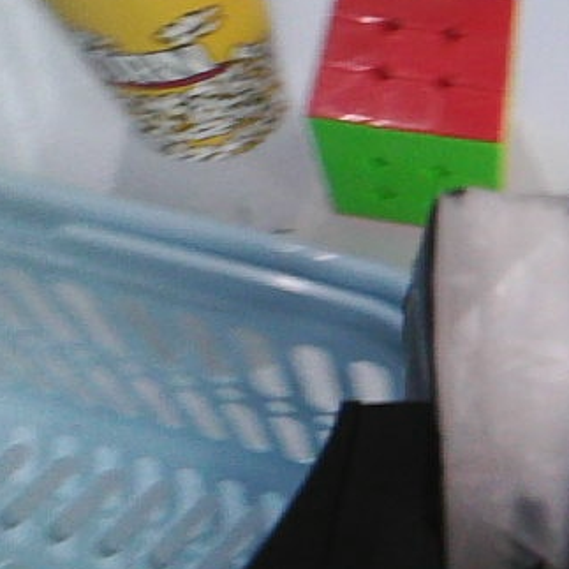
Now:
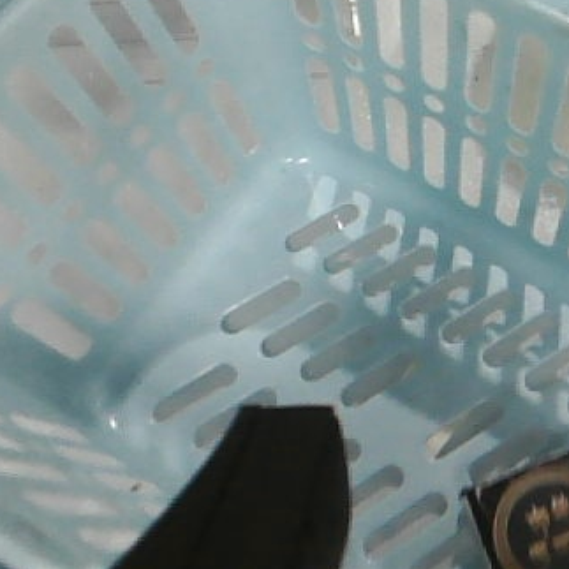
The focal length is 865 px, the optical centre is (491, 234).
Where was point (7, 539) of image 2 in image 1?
out of view
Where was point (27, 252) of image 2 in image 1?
out of view
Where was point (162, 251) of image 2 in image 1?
out of view
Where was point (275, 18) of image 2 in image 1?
out of view
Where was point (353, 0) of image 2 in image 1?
out of view
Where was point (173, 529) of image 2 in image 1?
on the gripper
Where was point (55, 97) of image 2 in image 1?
out of view
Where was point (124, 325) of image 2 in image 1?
out of view
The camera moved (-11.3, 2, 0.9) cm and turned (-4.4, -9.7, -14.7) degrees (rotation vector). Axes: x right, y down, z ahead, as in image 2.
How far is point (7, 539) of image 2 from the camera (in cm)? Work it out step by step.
In image 1: out of view, so can't triangulate
Depth by eye ≈ 19.1 cm
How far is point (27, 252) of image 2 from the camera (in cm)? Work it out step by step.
In image 1: out of view, so can't triangulate
Depth by eye ≈ 30.0 cm
